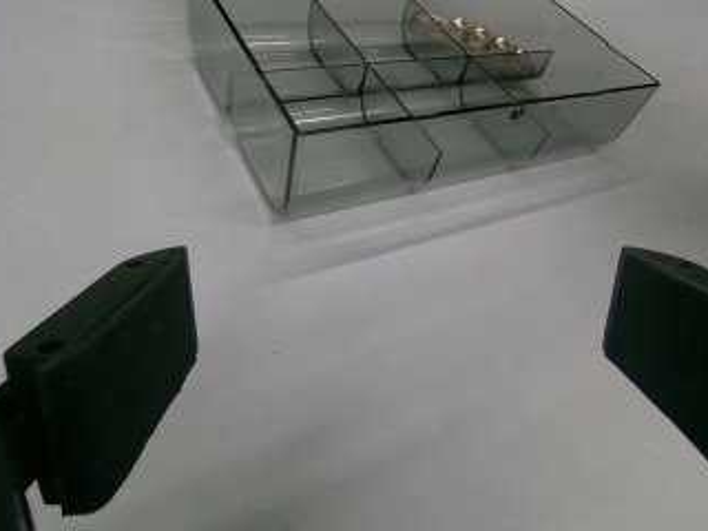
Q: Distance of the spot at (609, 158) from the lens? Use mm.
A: 254 millimeters.
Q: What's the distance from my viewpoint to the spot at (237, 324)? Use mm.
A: 152 millimeters.
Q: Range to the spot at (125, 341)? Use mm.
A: 66 millimeters.
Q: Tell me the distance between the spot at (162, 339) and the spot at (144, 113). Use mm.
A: 158 millimeters.
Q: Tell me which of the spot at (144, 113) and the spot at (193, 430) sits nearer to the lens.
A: The spot at (193, 430).
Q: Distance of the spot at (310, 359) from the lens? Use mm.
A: 150 millimeters.
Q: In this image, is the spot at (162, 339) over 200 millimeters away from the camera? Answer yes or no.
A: No.
